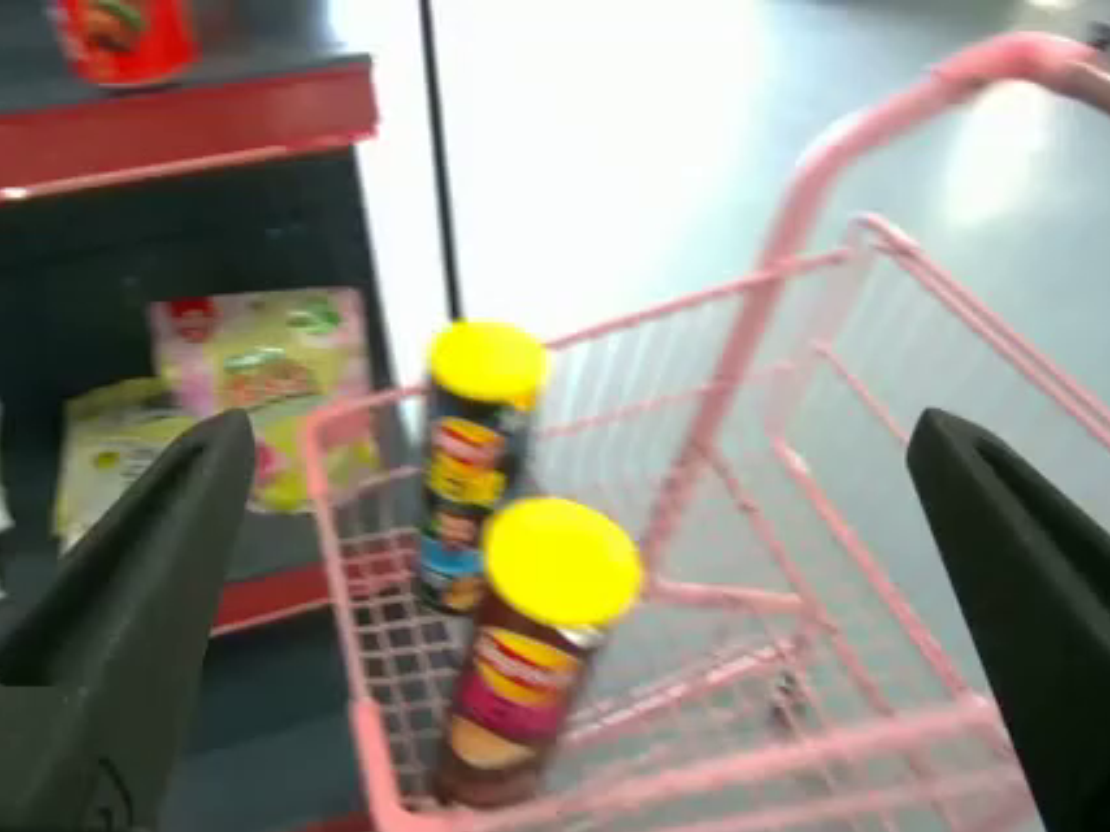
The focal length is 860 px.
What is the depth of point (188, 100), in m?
0.44
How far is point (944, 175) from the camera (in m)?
2.17
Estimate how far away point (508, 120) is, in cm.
242.2
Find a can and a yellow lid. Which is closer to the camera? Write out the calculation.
Can: pixel (490, 360), depth: about 46.5 cm
Yellow lid: pixel (562, 560), depth: about 34.9 cm
Comparison: 34.9 < 46.5
Closer: yellow lid
